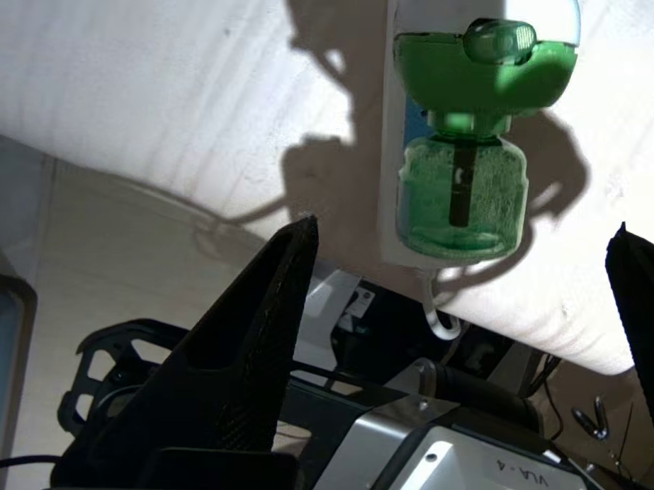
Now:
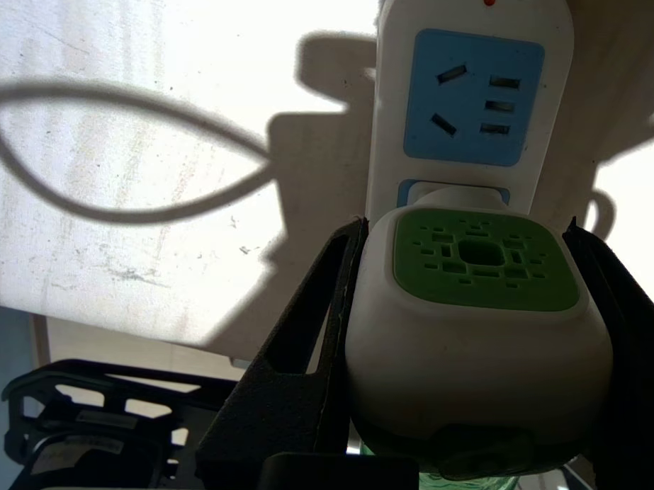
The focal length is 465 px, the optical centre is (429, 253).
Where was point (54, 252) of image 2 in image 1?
[260, 156]
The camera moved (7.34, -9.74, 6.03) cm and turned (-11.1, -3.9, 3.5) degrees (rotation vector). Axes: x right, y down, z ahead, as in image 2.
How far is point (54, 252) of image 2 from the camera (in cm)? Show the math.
In image 1: (260, 156)
Lens distortion: small
Without the rotation = (260, 156) rotated by (11.1, 3.9, -3.5) degrees = (278, 71)
Parallax in x = 278 - 54 = 224 px
Pixels from centre = 278 - 429 = -151 px
Depth = (focal length * move right - pixels from centre * move ahead) / parallax = (465 * 7.34 - (-151) * 6.03) / 224 = (3413.1 - (-910.53)) / 224 = 4323.63 / 224 = 19.3 cm
